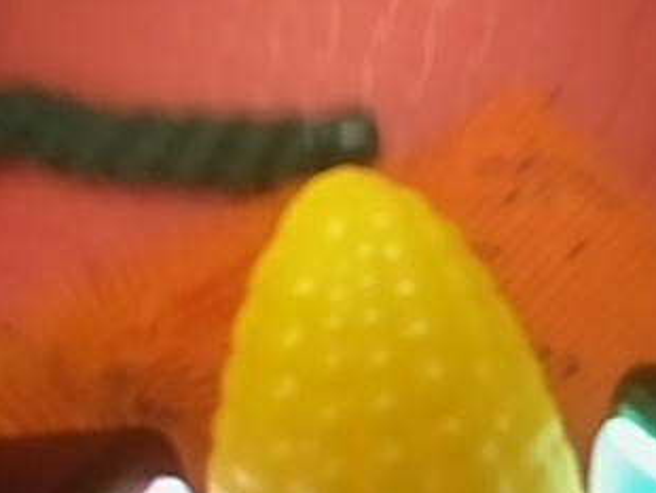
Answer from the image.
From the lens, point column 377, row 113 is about 11.6 cm away.
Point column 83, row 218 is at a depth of 12.1 cm.
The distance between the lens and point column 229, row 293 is 11.2 cm.
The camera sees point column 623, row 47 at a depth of 11.1 cm.
